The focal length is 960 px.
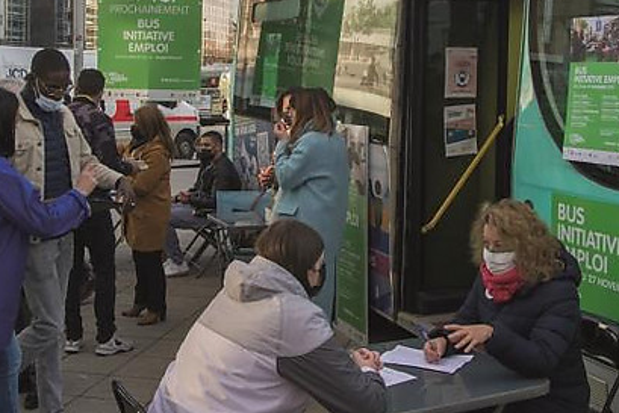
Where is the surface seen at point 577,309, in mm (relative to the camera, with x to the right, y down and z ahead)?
(1025, 390, 3771)

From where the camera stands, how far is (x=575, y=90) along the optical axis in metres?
4.56

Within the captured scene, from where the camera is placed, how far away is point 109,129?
6847 mm

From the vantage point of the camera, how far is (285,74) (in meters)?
8.32

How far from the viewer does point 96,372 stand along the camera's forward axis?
20.5ft

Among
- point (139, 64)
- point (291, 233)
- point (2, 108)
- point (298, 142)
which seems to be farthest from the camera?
point (139, 64)

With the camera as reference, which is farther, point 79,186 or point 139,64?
point 139,64

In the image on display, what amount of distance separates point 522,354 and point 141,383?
3.13 m

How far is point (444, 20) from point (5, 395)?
345 centimetres

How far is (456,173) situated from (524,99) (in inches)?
55.1

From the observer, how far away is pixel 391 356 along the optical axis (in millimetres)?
3899

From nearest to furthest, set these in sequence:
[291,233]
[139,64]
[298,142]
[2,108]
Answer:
[291,233]
[2,108]
[298,142]
[139,64]

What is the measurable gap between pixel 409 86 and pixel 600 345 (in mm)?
2353

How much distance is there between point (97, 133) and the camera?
671 centimetres

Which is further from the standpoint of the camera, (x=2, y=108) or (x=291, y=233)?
(x=2, y=108)

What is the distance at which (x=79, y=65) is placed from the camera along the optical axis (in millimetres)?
39535

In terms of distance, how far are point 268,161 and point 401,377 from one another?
209 inches

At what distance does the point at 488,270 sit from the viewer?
388 centimetres

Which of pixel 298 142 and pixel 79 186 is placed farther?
pixel 298 142

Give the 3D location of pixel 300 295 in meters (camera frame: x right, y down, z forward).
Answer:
(-0.03, 0.29, 3.18)

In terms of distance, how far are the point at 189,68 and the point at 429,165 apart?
515cm

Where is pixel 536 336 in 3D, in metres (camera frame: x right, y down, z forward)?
(0.85, 0.48, 3.69)

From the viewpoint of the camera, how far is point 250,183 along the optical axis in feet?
30.7
